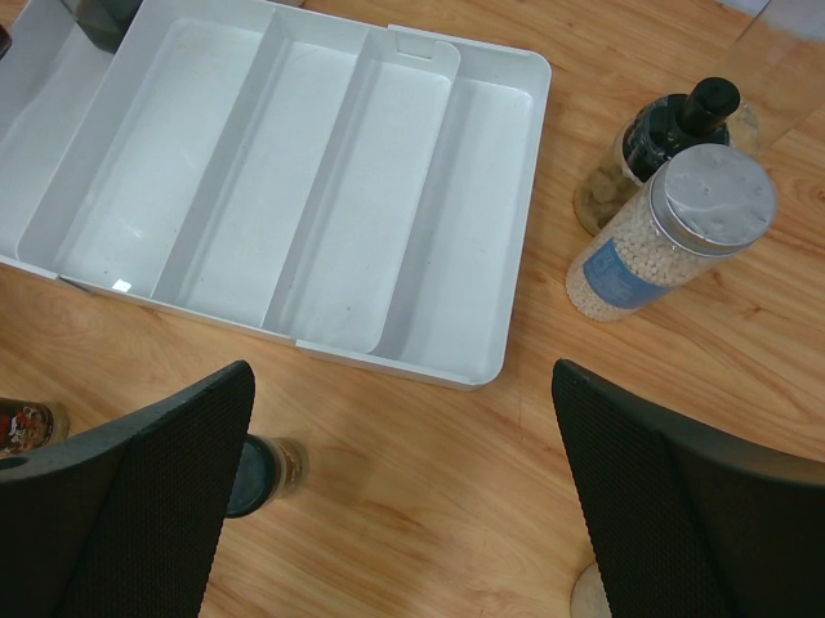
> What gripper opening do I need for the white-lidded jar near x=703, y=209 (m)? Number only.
0.057
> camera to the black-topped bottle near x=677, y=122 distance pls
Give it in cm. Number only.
28.9
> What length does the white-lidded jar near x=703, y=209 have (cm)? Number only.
14.8
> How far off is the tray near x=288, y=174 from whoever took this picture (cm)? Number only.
40.1
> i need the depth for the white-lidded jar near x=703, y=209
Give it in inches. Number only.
9.5
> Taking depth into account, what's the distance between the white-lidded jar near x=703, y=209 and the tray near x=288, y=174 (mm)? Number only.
295
